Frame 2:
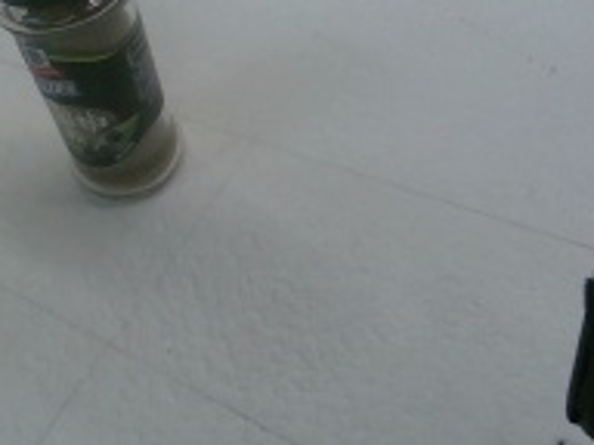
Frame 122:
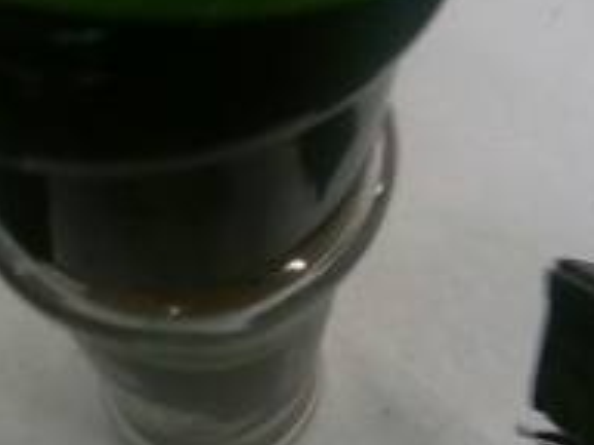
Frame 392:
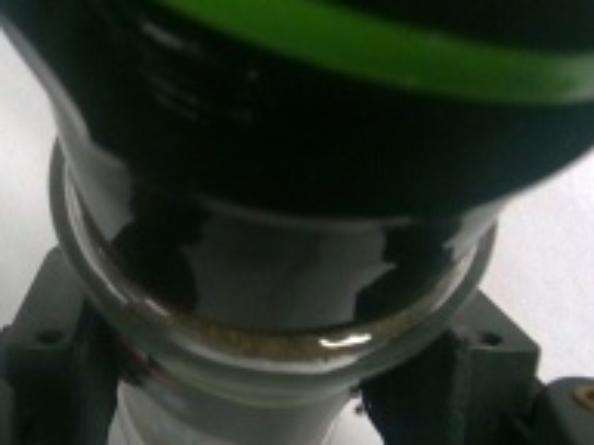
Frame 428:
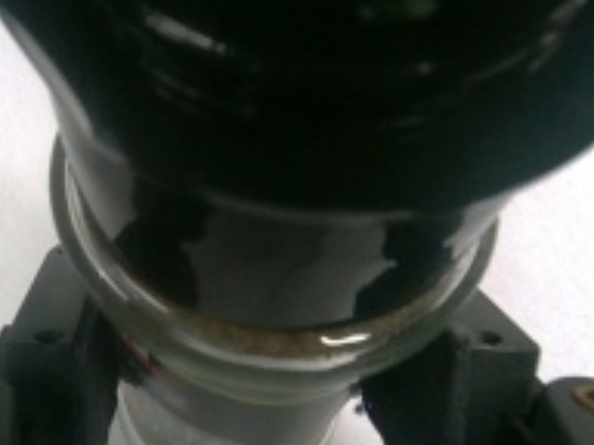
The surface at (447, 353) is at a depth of 3.0 inches.
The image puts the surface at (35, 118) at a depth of 6.2 inches.
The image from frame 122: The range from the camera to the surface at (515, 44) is 7.2 inches.
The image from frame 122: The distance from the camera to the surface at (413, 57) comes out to 7.0 inches.
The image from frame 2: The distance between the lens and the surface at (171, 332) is 8.0 inches.
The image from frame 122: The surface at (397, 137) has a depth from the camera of 6.5 inches.
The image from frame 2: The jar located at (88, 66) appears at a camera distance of 7.3 inches.
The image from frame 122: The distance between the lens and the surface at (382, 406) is 5.2 inches.
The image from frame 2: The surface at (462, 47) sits 10.6 inches from the camera.
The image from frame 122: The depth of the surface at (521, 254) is 6.0 inches.
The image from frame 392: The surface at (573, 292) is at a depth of 6.1 inches.
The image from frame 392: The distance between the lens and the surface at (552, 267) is 6.2 inches.
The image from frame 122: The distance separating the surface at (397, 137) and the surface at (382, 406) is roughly 2.5 inches.
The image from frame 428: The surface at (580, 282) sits 6.1 inches from the camera.
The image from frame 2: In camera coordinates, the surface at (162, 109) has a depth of 8.7 inches.
